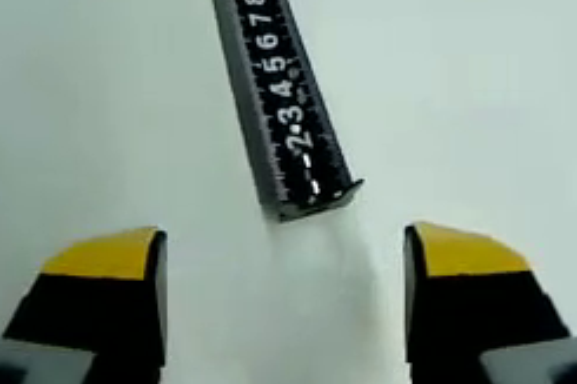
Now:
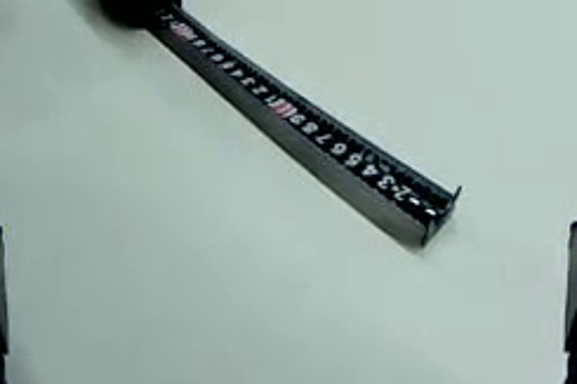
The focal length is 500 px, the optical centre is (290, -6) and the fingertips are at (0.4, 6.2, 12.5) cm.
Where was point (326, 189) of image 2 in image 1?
[228, 82]
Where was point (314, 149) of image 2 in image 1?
[237, 27]
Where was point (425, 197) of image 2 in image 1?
[320, 163]
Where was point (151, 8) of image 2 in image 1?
out of view
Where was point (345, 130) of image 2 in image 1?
[289, 22]
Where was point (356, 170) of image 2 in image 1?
[266, 80]
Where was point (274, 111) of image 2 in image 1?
out of view
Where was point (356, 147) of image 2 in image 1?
[288, 50]
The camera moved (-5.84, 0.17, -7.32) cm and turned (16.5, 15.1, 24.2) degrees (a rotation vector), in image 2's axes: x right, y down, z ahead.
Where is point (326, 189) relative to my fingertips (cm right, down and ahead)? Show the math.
Same point in image 1: (228, 82)
Lens distortion: small
Without the rotation = (228, 82) rotated by (-16.5, -15.1, -24.2) degrees = (159, 303)
Shift in x = 159 - 326 = -167 px
Pixels from centre = 159 - 290 = -131 px
Depth = (focal length * move right - pixels from centre * move ahead) / shift = (500 * (-5.84) - (-131) * (-7.32)) / (-167) = (-2920 - 958.92) / (-167) = -3878.92 / (-167) = 23.2 cm
Right of the camera ≈ 1.8 cm
Down from the camera ≈ 9.6 cm
Offset = (right, down, depth) - fingertips = (1.8, 9.6, 23.2) - (0.4, 6.2, 12.5) = (1.4, 3.4, 10.7) cm
Would closing now pinch that exact spot? no
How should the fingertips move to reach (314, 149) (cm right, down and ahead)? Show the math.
Same point in image 1: (237, 27)
Lens distortion: small
Without the rotation = (237, 27) rotated by (-16.5, -15.1, -24.2) degrees = (145, 234)
Shift in x = 145 - 314 = -169 px
Pixels from centre = 145 - 290 = -145 px
Depth = (focal length * move right - pixels from centre * move ahead) / shift = (500 * (-5.84) - (-145) * (-7.32)) / (-169) = (-2920 - 1061.4) / (-169) = -3981.4 / (-169) = 23.6 cm
Right of the camera ≈ 1.2 cm
Down from the camera ≈ 7.6 cm
Offset = (right, down, depth) - fingertips = (1.2, 7.6, 23.6) - (0.4, 6.2, 12.5) = (0.8, 1.4, 11.1) cm
Would closing now pinch that exact spot? no
